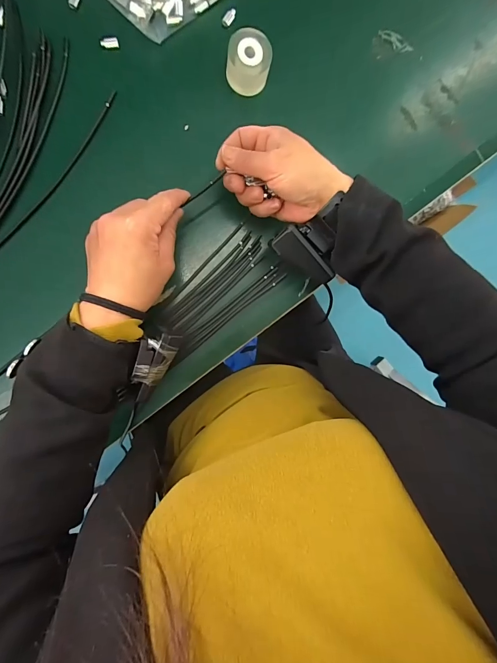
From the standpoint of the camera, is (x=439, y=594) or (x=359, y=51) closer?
(x=439, y=594)

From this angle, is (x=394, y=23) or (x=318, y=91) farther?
(x=318, y=91)

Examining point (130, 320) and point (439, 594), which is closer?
point (439, 594)

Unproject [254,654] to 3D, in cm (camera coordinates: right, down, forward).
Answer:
(0.2, 13.7, 13.8)

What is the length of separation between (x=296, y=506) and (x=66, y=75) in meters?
0.451

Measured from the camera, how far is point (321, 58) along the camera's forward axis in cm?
47.7

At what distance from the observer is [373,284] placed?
29.7cm

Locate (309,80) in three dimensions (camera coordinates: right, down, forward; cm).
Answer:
(9.3, -38.3, 49.6)

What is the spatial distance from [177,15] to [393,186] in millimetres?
342

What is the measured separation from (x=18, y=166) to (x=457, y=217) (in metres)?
0.972

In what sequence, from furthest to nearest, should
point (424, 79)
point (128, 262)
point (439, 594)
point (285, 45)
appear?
point (285, 45)
point (424, 79)
point (128, 262)
point (439, 594)

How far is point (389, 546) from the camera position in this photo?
0.152 metres

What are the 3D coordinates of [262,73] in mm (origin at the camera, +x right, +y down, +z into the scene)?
(15, -277, 348)

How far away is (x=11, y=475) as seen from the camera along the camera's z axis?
23.5 cm

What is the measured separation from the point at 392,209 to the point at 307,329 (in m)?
0.348

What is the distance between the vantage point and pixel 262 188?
0.307 metres

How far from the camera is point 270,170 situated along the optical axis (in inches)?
11.07

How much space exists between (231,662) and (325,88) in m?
0.632

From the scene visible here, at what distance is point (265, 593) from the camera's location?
0.151 m

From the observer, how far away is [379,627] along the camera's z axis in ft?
0.449

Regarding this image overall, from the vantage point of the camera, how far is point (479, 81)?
0.469 m

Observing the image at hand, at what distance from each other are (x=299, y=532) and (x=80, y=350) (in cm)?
19.3

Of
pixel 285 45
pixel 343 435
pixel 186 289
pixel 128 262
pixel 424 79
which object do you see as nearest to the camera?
pixel 343 435
